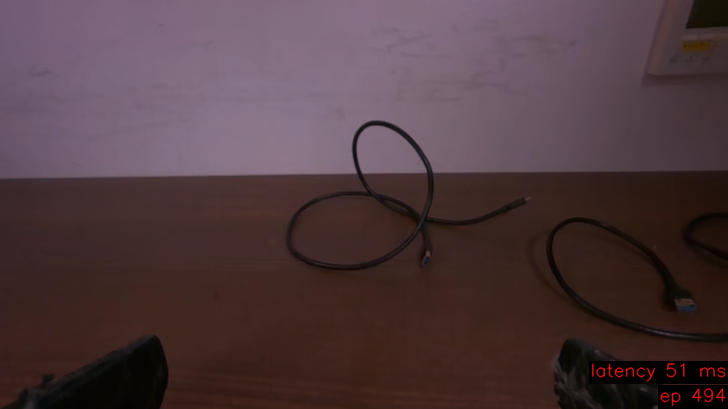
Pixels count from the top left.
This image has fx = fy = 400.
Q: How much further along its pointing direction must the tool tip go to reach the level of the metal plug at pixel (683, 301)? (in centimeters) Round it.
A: roughly 21 cm
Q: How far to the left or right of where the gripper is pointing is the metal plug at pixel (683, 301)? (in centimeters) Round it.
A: right 27 cm
